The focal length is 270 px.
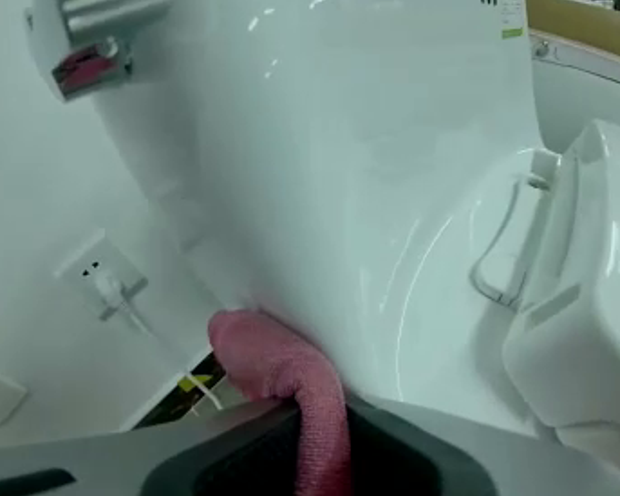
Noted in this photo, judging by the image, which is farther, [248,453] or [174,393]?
[174,393]

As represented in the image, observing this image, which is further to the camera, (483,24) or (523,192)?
(523,192)

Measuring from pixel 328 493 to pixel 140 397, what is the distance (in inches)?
19.13

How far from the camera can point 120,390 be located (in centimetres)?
37.6

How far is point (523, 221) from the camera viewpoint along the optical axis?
0.609 ft

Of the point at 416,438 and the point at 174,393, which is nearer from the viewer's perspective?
the point at 416,438

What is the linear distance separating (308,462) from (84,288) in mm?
363

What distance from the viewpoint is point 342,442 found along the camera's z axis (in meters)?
0.084

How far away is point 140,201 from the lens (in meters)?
0.320

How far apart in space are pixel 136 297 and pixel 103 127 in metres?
0.228

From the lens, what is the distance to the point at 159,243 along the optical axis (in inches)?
14.11

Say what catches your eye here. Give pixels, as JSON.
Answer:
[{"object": "pink cloth", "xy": [273, 348]}]

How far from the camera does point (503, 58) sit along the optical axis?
0.598 ft

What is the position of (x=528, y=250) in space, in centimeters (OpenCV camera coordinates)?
(15.7, 0.1, 16.5)

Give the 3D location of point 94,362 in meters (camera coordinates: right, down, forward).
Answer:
(-0.323, 0.168, 0.334)

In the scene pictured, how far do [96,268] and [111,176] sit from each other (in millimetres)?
118

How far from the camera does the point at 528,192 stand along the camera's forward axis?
20.8 cm

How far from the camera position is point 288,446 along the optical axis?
82 mm
